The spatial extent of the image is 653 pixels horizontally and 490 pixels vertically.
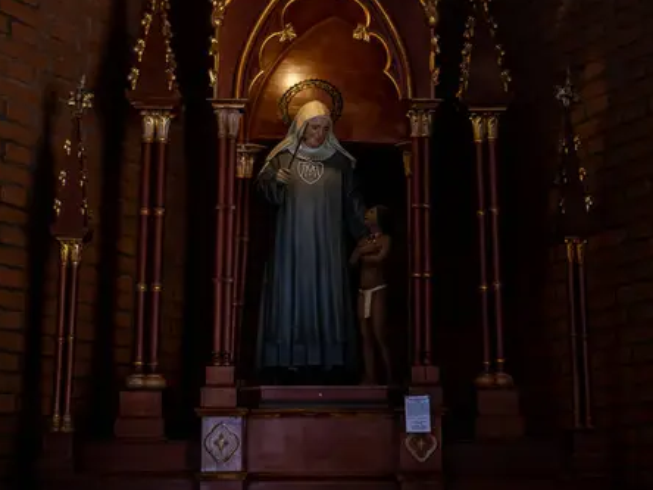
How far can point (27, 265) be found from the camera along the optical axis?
16.1ft

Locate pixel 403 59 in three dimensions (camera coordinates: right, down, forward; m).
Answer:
(0.33, -0.80, 5.00)

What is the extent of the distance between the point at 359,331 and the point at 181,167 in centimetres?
126

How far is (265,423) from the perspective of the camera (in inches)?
178

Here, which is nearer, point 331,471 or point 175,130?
point 331,471

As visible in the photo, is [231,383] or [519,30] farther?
[519,30]

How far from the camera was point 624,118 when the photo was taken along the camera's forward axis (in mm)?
5103

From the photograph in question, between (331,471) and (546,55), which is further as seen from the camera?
(546,55)

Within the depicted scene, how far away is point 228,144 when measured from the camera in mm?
4883

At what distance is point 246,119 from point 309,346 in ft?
3.56

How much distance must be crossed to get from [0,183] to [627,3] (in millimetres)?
2847

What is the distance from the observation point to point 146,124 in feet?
16.3

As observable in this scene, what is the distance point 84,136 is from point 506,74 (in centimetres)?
189

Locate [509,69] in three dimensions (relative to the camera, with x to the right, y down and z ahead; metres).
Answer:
(0.89, -0.85, 5.63)

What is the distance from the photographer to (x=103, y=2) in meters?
5.44

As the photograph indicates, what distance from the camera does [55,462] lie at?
448 centimetres

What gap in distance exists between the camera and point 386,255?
501 centimetres

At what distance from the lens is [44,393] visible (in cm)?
492

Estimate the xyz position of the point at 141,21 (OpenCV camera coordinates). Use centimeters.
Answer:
(-84, -102, 531)

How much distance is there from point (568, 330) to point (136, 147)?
7.14ft

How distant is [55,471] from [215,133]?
6.26 ft
